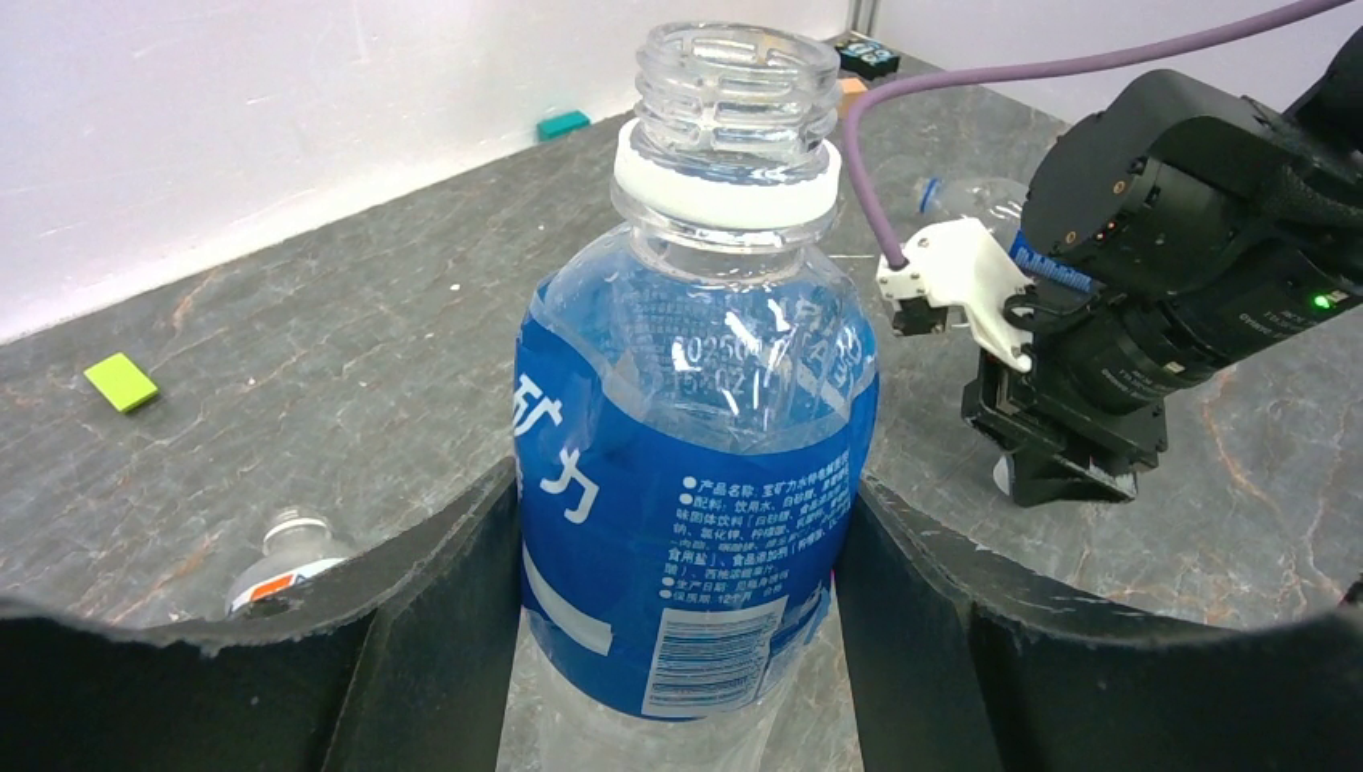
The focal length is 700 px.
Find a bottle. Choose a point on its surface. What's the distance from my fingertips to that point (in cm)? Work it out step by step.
Where the fingertips would meet: pixel (683, 475), depth: about 14.9 cm
Bottle: pixel (693, 422), depth: about 9.6 cm
Ahead = object depth - fingertip depth = 9.6 - 14.9 = -5.3 cm
Right of the fingertips: about 0.2 cm
Down from the fingertips: about -1.4 cm
Distance = sqrt(ahead^2 + right^2 + down^2) = sqrt((-5.3)^2 + 0.2^2 + (-1.4)^2) = 5.5 cm
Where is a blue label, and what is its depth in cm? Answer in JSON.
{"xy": [683, 534], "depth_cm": 10.1}
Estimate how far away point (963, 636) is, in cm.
7.6
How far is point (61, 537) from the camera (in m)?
0.400
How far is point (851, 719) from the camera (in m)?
0.339
